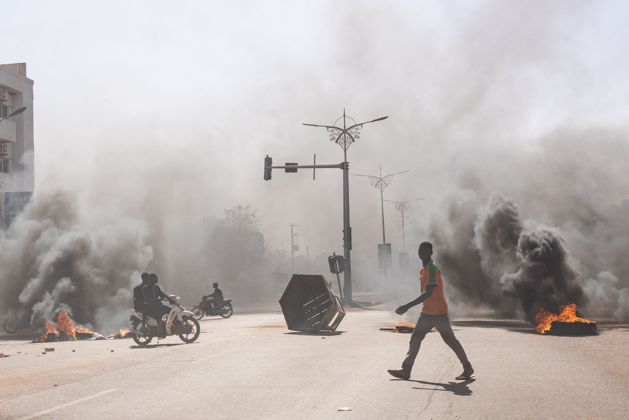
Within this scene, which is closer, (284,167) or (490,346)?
(490,346)

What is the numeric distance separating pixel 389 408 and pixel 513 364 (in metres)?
4.10

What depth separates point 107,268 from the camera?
25.4m

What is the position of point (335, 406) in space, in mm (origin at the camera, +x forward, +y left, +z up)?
(6032, -212, -1994)

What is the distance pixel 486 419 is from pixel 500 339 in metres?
8.85

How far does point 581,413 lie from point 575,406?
1.02 ft

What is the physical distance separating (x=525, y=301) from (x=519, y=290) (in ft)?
1.42

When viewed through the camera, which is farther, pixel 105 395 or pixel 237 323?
pixel 237 323

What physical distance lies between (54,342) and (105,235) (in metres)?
8.93

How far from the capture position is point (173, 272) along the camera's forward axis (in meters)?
48.4

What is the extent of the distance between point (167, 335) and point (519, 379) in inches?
338

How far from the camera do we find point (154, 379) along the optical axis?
798cm

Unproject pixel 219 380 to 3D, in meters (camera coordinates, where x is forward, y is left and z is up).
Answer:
(7.80, 1.24, -2.24)

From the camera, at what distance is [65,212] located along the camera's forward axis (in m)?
27.7

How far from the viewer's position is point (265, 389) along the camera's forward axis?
7.06 m

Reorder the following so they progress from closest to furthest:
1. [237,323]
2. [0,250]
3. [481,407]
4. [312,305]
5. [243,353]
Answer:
[481,407], [243,353], [312,305], [237,323], [0,250]

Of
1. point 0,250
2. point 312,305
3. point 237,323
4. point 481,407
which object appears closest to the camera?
point 481,407

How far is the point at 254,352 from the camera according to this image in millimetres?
11214

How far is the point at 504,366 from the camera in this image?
8.96 metres

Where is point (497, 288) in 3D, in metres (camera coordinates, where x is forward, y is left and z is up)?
(24.09, -7.38, -3.17)

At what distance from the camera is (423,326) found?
7.82 meters

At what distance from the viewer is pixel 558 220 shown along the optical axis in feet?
96.4

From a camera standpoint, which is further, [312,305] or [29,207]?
[29,207]
